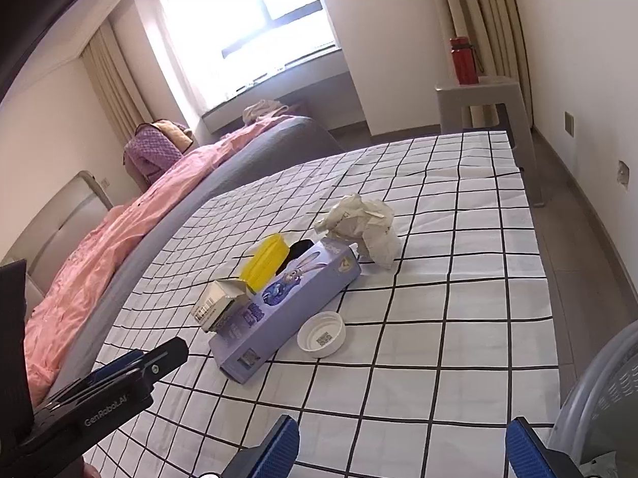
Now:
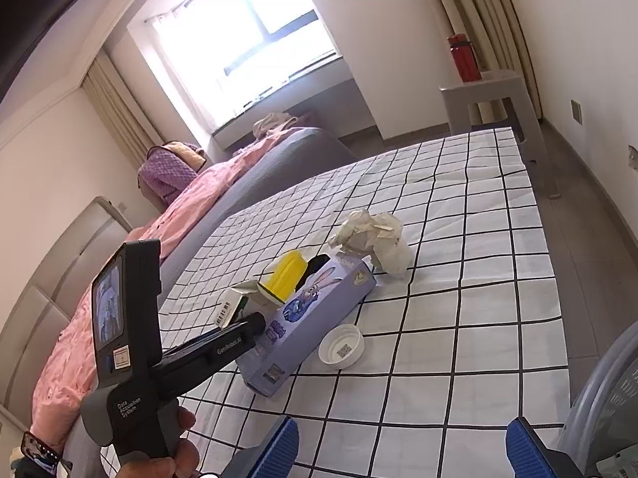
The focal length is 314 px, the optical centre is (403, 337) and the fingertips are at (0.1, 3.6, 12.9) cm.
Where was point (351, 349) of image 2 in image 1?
[331, 338]
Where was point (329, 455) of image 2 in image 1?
[305, 447]
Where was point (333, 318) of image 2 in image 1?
[315, 304]
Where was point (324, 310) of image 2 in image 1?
[305, 295]
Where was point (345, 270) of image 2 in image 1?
[330, 255]
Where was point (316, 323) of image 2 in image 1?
[296, 308]
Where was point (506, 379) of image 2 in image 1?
[494, 376]
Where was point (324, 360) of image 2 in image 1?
[302, 347]
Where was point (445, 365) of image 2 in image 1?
[431, 359]
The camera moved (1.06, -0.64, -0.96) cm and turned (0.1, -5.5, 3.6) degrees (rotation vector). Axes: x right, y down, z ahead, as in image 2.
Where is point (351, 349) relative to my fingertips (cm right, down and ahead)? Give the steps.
Same point in image 1: (331, 338)
Lens distortion: small
Without the rotation = (331, 338) rotated by (-0.1, 5.5, -3.6) degrees = (362, 342)
Disparity in x = 362 - 351 = 11 px
Pixels from centre = 362 - 403 = -41 px
Depth = (focal length * move right - pixels from centre * move ahead) / disparity = (314 * 1.06 - (-41) * (-0.96)) / 11 = (332.84 - 39.36) / 11 = 293.48 / 11 = 26.7 cm
Right of the camera = (x - centre x) * depth / focal length = (351 - 403) * 26.7 / 314 = -4.4 cm
Down from the camera = (y - centre y) * depth / focal length = (349 - 337) * 26.7 / 314 = 1.0 cm
Offset = (right, down, depth) - fingertips = (-4.4, 1.0, 26.7) - (0.1, 3.6, 12.9) = (-4.5, -2.6, 13.8) cm
Would closing now pinch that exact spot? no
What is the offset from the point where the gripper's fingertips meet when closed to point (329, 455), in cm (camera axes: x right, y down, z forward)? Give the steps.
Same point in image 1: (305, 447)
Lens distortion: too large to triangulate
Depth ~ 20.9 cm
Right of the camera ~ -5.3 cm
Down from the camera ~ 8.5 cm
Offset = (right, down, depth) - fingertips = (-5.3, 8.5, 20.9) - (0.1, 3.6, 12.9) = (-5.4, 4.9, 8.0) cm
Would closing now pinch that exact spot? no
